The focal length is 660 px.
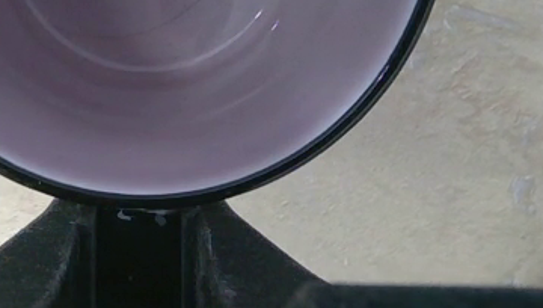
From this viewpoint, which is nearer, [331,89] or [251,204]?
[331,89]

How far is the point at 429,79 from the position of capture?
234mm

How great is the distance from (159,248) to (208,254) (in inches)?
0.91

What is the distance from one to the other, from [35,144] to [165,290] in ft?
0.11

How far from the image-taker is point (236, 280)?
8.2cm

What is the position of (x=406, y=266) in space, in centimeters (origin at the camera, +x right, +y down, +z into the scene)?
(4.6, 3.9, 24.9)

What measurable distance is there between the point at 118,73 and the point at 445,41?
0.13 metres

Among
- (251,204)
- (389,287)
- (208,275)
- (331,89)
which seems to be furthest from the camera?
(251,204)

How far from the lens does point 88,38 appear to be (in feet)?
0.46

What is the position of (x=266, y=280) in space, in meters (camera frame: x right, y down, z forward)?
(-0.001, 0.015, 0.082)

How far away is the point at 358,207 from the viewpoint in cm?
23.9

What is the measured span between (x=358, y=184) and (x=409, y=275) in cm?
4.0

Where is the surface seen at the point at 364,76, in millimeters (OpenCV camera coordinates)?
(14, -12, 106)

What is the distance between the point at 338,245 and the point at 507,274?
64mm

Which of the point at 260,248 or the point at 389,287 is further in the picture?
the point at 260,248

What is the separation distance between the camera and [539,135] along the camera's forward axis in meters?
0.25

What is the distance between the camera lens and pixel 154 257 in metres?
0.11

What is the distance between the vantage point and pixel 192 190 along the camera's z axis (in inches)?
4.00

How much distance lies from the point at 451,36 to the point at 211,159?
148mm

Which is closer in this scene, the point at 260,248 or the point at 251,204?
the point at 260,248

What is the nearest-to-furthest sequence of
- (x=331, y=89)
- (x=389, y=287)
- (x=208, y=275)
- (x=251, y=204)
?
(x=389, y=287), (x=208, y=275), (x=331, y=89), (x=251, y=204)

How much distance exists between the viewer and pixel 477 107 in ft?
0.79

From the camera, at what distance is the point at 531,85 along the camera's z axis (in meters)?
0.24
